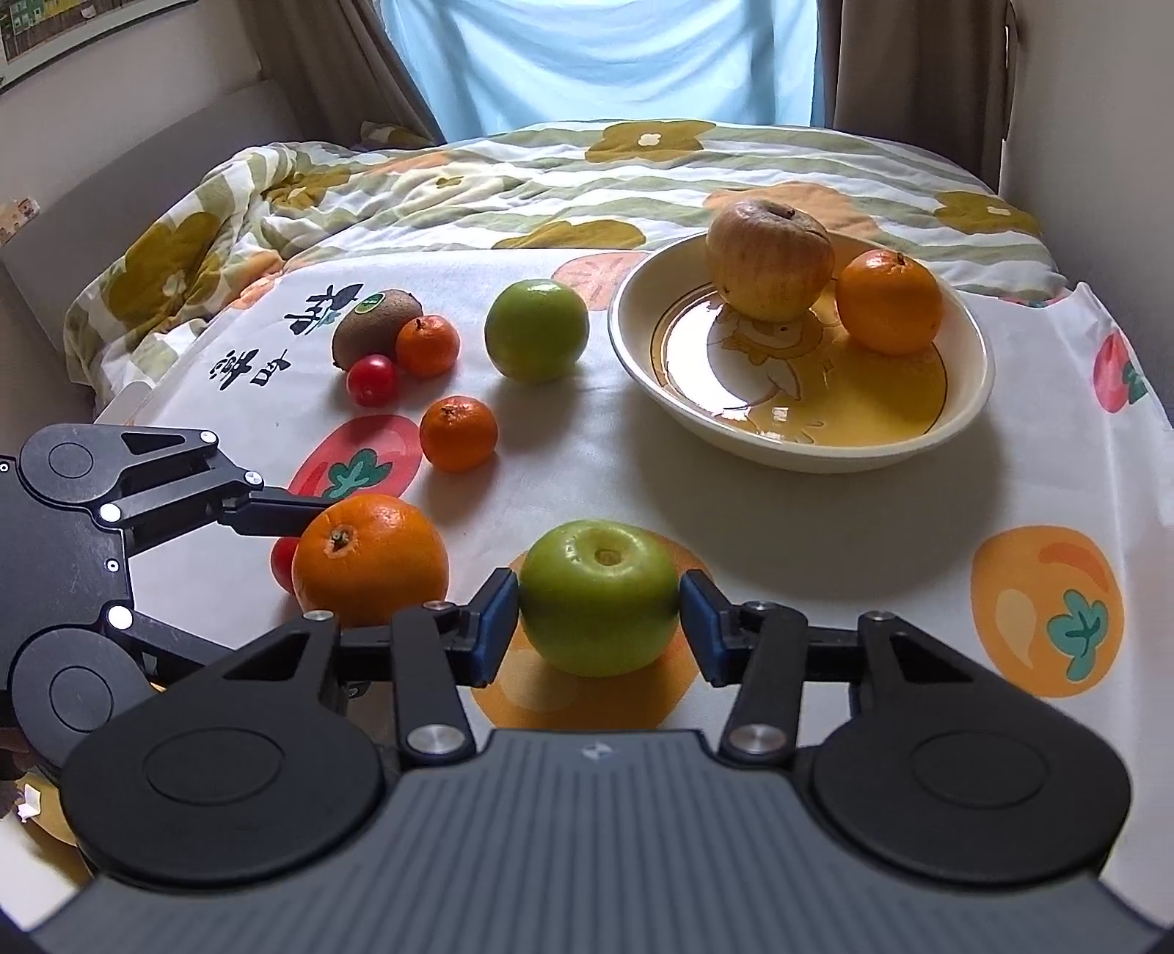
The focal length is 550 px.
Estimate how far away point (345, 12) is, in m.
1.13
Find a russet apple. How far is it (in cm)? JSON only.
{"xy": [770, 249], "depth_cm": 24.6}
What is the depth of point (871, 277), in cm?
24.0
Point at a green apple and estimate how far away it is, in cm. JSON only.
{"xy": [598, 594], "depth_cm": 13.0}
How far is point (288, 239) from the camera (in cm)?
99.3
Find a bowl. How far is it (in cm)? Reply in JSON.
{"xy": [976, 389], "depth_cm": 20.3}
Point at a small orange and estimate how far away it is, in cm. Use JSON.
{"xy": [889, 301], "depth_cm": 23.3}
